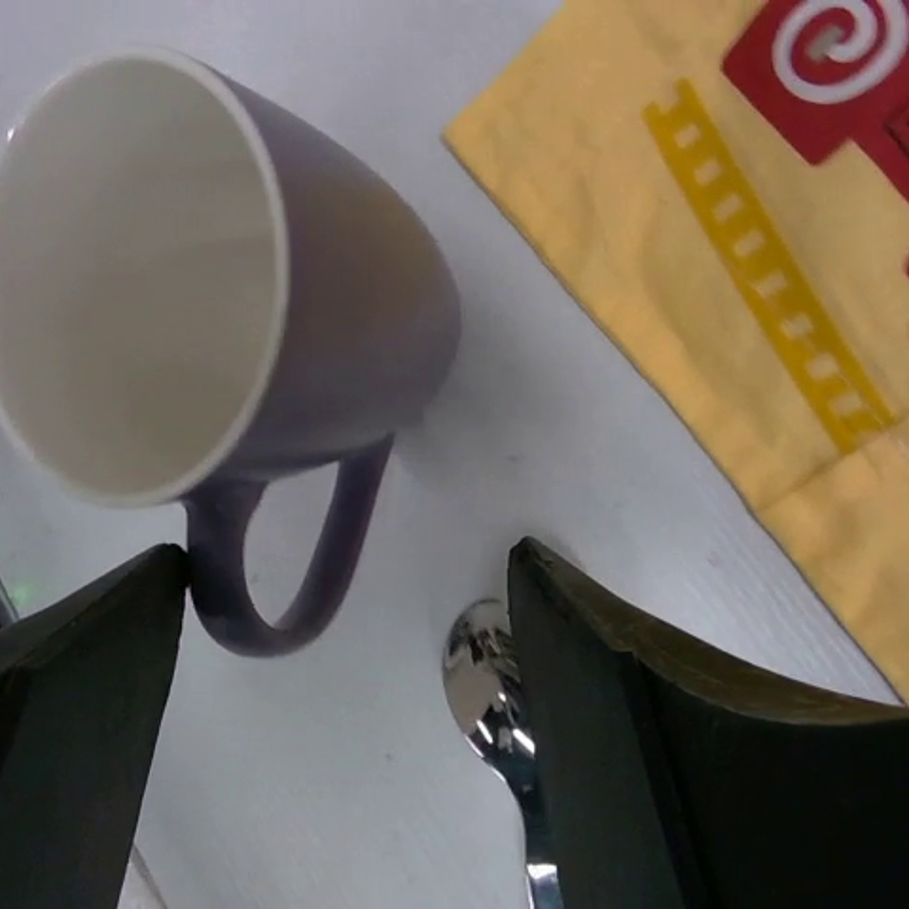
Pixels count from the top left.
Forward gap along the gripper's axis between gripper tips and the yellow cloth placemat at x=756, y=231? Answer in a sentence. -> The approach-axis offset between the TCP and the yellow cloth placemat at x=756, y=231 is 6.9 centimetres.
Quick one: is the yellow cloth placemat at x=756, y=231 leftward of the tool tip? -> no
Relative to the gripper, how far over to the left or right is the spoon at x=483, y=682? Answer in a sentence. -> Taken left-right from the claw, the spoon at x=483, y=682 is located 3.3 centimetres to the right.
